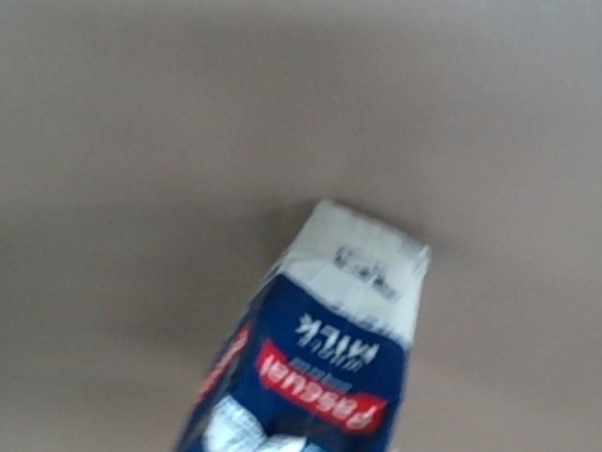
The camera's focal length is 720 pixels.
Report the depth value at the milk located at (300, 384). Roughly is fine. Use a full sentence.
The distance from the camera to the milk located at (300, 384) is 28 cm.
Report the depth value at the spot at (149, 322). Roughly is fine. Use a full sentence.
The distance from the camera to the spot at (149, 322) is 48 cm.
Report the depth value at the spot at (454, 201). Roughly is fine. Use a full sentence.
The distance from the camera to the spot at (454, 201) is 42 cm.
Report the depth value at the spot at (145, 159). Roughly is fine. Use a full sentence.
The distance from the camera to the spot at (145, 159) is 44 cm.
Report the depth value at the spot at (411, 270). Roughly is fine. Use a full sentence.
The distance from the camera to the spot at (411, 270) is 39 cm.
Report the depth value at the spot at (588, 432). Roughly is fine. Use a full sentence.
The distance from the camera to the spot at (588, 432) is 46 cm.
